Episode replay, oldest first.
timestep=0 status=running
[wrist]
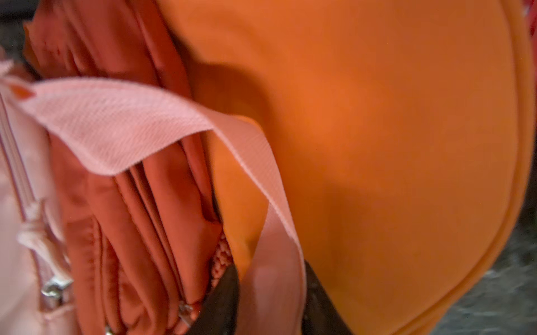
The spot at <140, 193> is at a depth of 9.7 centimetres.
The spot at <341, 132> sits 8.6 centimetres from the camera.
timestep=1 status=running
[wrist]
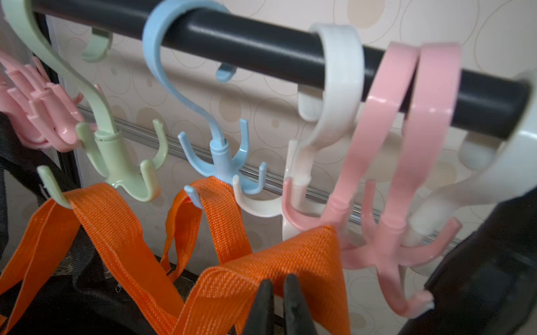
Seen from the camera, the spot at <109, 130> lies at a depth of 15.3 centimetres.
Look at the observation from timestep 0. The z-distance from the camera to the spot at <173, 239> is 10.0 centimetres.
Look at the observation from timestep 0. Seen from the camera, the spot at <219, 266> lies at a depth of 11.4 centimetres.
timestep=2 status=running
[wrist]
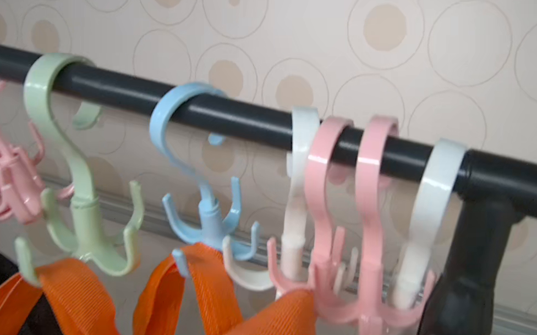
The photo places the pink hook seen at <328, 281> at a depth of 19.1 centimetres.
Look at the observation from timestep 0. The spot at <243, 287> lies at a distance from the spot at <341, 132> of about 7.6 centimetres.
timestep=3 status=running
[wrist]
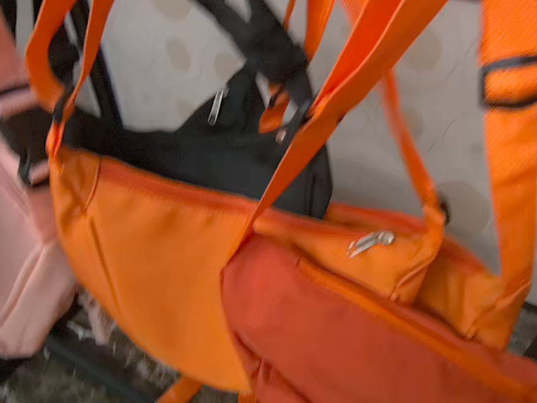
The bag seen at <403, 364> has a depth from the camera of 25.6 centimetres.
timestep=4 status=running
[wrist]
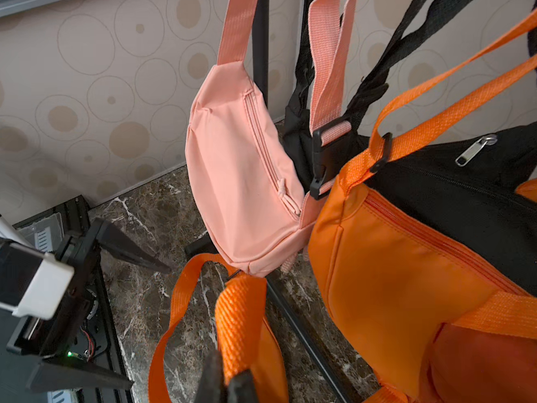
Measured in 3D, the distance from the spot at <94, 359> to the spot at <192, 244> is 26.9 centimetres.
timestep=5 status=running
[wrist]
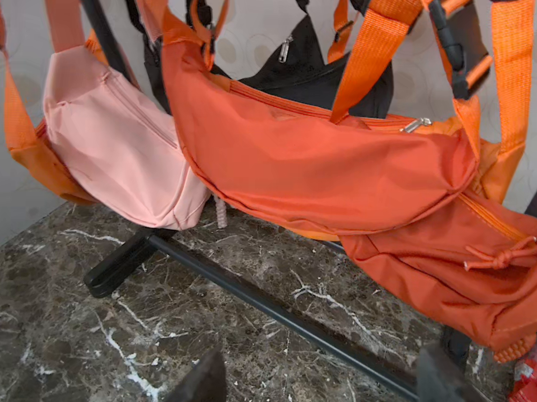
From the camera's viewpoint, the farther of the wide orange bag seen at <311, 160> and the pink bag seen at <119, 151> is the pink bag.
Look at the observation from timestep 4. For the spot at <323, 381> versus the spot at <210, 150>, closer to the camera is the spot at <210, 150>.
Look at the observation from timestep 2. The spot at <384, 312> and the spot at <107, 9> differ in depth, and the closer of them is the spot at <384, 312>.
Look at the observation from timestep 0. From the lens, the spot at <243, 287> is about 7.9 centimetres away.
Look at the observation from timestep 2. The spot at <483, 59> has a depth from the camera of 44.2 centimetres.
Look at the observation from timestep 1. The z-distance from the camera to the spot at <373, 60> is 7.1 centimetres.
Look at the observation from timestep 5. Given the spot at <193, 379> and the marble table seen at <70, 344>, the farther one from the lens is the marble table seen at <70, 344>.
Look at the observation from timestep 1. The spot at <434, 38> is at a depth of 33.6 centimetres.
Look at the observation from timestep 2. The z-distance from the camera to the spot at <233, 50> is 56.4 centimetres.
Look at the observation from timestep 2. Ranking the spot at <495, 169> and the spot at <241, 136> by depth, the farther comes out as the spot at <241, 136>.
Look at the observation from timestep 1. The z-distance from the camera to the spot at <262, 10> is 40.6 centimetres.
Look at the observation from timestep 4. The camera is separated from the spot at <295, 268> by 58.8 centimetres.
